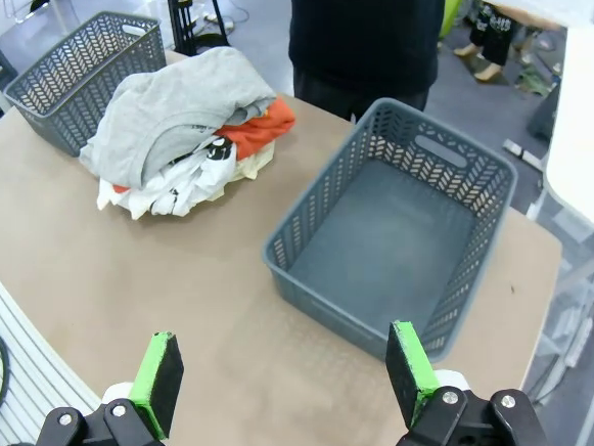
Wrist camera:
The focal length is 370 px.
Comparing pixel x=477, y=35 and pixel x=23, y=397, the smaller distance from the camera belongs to pixel x=23, y=397.
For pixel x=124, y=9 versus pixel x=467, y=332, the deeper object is pixel x=124, y=9.
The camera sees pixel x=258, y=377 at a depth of 439 mm.
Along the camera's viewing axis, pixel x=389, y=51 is 672 mm out.
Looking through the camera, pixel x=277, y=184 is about 578 mm away.
